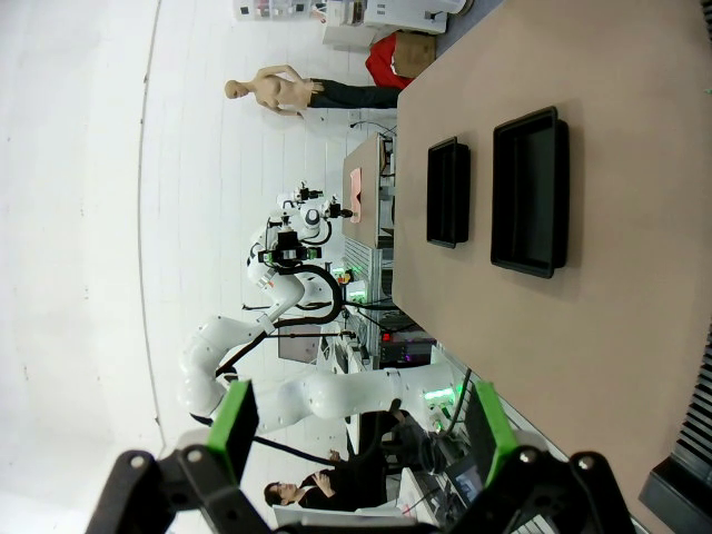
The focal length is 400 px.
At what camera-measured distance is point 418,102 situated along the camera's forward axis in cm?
88.2

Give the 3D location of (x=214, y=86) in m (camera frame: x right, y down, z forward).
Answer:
(-1.252, -1.682, 3.079)

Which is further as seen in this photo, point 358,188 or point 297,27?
point 297,27

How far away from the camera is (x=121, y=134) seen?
286.5 cm

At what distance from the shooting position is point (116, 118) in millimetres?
2827

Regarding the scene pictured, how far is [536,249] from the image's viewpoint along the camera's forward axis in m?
0.46

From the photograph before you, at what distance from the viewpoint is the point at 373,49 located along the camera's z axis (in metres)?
3.05

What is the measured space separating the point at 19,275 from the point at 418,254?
363.7cm

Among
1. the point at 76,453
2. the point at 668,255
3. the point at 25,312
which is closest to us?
the point at 668,255

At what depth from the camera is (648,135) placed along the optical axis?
274 mm

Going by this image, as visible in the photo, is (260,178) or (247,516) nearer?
(247,516)

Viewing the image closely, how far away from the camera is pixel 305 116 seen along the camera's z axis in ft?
11.01

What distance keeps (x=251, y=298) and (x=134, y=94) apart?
2135 millimetres

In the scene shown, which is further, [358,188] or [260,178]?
[260,178]

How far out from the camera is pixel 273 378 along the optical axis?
135.01 inches

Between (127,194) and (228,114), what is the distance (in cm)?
111.5

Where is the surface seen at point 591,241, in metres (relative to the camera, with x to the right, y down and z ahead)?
(0.246, -0.037, 0.367)

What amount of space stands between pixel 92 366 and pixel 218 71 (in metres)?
2.87

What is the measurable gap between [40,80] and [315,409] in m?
3.88

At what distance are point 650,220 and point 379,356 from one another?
1936 millimetres

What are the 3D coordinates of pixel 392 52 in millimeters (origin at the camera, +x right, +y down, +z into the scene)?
(292, -1840, 2905)

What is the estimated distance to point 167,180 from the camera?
10.033 ft

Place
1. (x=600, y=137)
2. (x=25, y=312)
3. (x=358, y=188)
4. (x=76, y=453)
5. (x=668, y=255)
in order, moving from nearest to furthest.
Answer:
(x=668, y=255) → (x=600, y=137) → (x=358, y=188) → (x=25, y=312) → (x=76, y=453)
